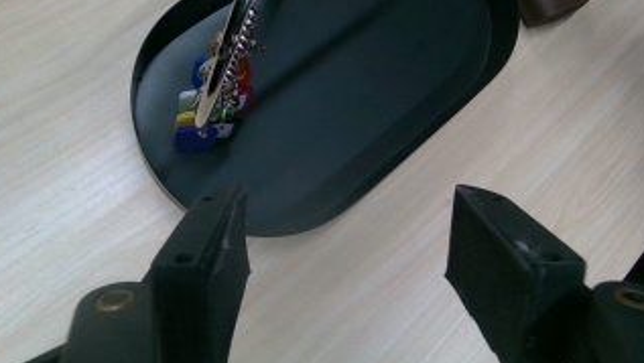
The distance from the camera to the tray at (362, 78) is 30.9 centimetres.
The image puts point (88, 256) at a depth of 23.6 centimetres.
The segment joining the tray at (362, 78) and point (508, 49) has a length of 12.1 centimetres.
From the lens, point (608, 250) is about 36.4 centimetres away.
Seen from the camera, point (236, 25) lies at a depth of 18.8 centimetres.
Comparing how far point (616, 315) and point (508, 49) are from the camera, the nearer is point (616, 315).
